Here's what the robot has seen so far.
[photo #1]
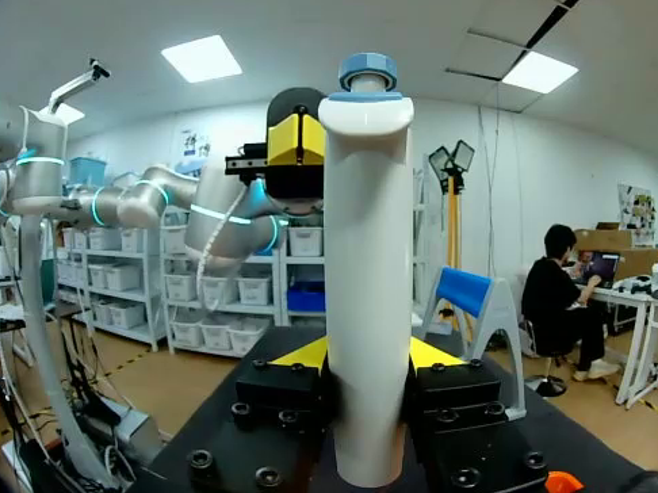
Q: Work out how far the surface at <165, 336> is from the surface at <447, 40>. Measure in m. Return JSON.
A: {"value_m": 3.84}
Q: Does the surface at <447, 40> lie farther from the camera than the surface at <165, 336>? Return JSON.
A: {"value": false}
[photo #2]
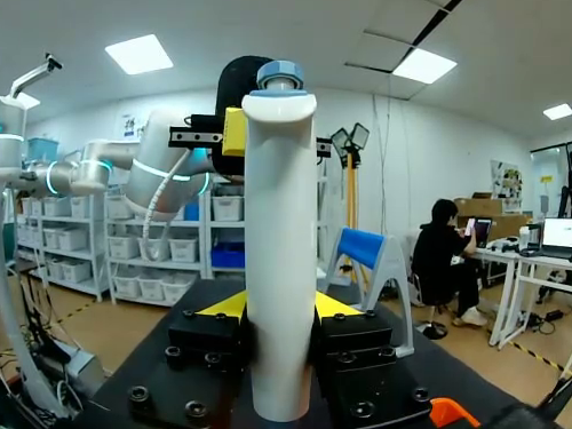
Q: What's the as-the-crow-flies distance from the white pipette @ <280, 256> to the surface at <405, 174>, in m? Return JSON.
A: {"value_m": 3.28}
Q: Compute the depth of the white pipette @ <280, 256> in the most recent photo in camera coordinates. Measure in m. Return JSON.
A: {"value_m": 0.07}
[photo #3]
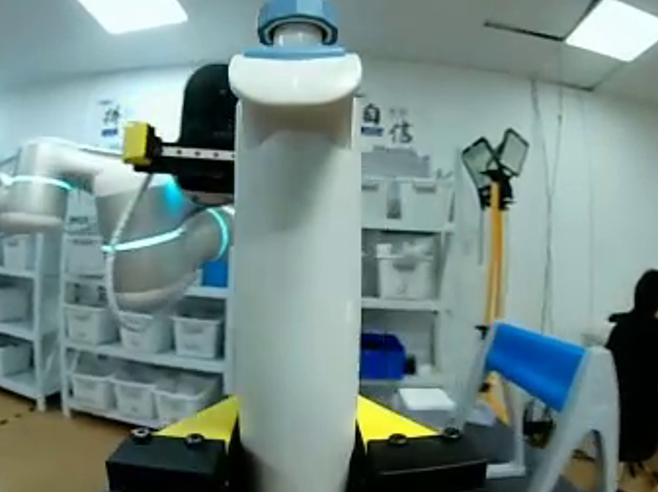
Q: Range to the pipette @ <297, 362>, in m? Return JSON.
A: {"value_m": 0.08}
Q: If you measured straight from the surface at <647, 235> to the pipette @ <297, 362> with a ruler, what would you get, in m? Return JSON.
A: {"value_m": 3.66}
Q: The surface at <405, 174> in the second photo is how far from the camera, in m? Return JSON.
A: {"value_m": 2.88}
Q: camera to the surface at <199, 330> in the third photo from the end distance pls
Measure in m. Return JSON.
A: {"value_m": 2.33}
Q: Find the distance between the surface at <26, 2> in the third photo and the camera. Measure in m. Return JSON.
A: {"value_m": 1.76}
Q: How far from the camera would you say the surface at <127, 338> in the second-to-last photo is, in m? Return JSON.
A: {"value_m": 1.51}
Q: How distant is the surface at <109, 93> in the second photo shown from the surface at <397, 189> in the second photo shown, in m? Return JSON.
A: {"value_m": 4.12}
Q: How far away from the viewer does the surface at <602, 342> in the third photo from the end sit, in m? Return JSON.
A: {"value_m": 1.24}
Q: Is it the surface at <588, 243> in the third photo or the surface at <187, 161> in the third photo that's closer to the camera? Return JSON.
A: {"value": "surface at <187, 161> in the third photo"}
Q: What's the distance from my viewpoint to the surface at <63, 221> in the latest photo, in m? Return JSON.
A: {"value_m": 0.67}
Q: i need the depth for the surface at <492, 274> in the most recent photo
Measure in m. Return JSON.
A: {"value_m": 2.05}
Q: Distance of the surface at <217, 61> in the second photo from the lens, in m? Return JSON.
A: {"value_m": 2.12}
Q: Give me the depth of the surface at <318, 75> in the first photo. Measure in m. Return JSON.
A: {"value_m": 2.37}
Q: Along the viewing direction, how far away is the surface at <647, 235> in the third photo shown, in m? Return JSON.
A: {"value_m": 2.63}
